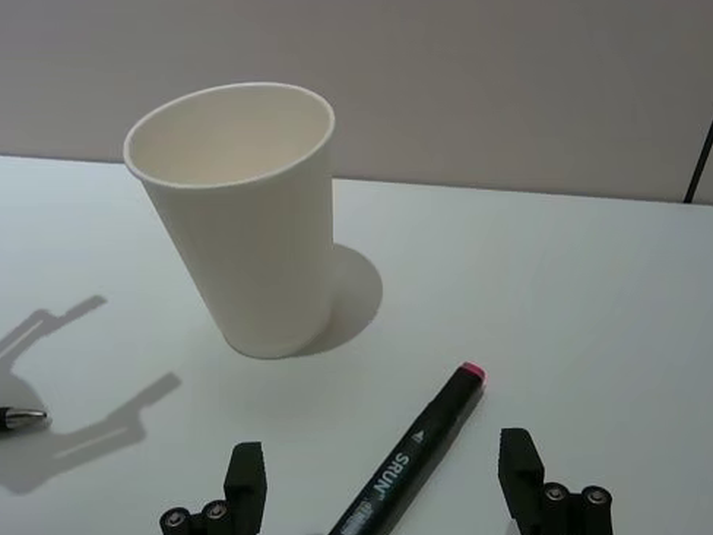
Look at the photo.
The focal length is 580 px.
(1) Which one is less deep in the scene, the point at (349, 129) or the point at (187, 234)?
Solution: For the point at (349, 129) versus the point at (187, 234), closer to the camera is the point at (187, 234).
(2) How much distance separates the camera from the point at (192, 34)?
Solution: The distance from the camera to the point at (192, 34) is 380 millimetres.
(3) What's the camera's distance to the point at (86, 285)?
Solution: The image puts the point at (86, 285) at a depth of 352 millimetres.
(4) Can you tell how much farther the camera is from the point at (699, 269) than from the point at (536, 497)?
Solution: Depth-wise, the point at (699, 269) exceeds the point at (536, 497) by 172 millimetres.
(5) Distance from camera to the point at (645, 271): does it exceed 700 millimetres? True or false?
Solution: false
